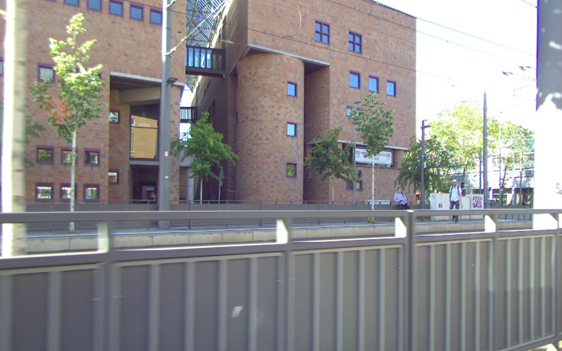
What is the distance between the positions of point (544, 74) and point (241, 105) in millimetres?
32934

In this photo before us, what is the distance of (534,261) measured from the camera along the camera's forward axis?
2.76m

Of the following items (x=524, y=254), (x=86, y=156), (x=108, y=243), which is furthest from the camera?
(x=86, y=156)

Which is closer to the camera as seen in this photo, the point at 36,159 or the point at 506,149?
the point at 36,159

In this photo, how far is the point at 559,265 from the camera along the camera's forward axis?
289cm

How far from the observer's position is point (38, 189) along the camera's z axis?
75.2 ft

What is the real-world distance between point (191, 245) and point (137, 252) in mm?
1940

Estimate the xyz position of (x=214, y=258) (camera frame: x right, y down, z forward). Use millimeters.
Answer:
(-1415, 1690, 8738)

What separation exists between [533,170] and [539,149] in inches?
6.9

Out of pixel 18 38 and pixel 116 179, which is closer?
pixel 18 38

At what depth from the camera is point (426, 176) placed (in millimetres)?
35491

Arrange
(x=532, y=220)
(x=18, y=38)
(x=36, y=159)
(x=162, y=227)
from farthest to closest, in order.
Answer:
1. (x=36, y=159)
2. (x=162, y=227)
3. (x=532, y=220)
4. (x=18, y=38)

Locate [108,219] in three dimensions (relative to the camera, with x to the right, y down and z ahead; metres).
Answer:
(-5.47, 1.35, 13.01)

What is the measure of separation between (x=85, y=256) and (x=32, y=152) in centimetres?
1750

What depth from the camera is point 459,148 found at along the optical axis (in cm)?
7769

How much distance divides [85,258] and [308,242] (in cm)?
606

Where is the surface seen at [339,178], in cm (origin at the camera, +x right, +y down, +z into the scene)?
(540, 23, 3813)

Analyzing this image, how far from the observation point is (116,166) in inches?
1110

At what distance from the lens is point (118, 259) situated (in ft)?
25.4

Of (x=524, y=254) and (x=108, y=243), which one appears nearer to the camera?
(x=524, y=254)

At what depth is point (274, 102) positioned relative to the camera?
113 ft

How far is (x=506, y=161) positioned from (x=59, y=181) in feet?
235

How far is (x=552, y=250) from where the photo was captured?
111 inches
